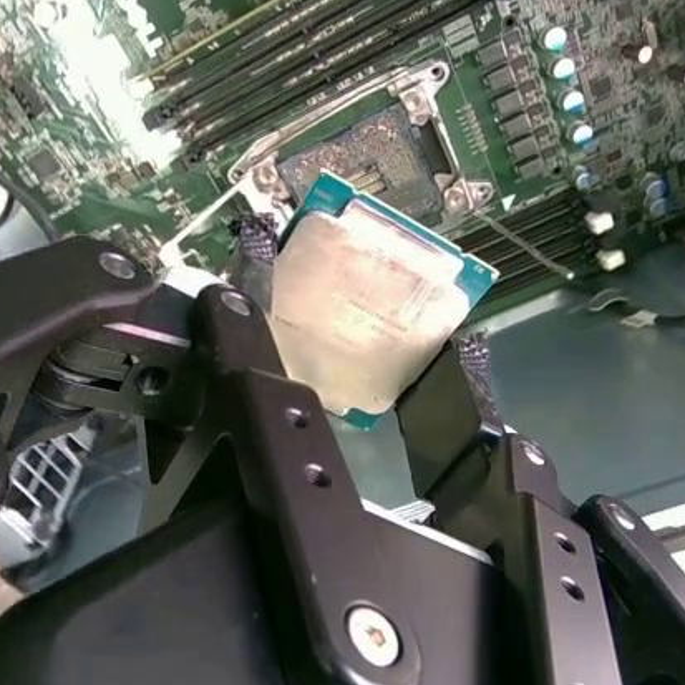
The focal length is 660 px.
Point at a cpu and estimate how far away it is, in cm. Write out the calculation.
Position in the image: (372, 309)
Endpoints: (276, 258), (436, 353)
Size in the image = sqrt((436 - 276)^2 + (353 - 258)^2) = 186 px
Physical size ≈ 4.2 cm
Depth = focal length * physical size / size in the image = 660 * 4.2 / 186 = 14.9 cm
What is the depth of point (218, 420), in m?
0.09
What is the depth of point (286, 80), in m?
0.27
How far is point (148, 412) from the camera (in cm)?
10.7
